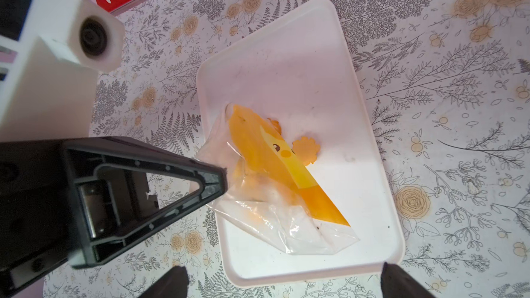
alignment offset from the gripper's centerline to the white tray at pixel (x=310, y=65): 4.0 cm right, 7.5 cm up
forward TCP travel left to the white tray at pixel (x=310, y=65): 29.1 cm
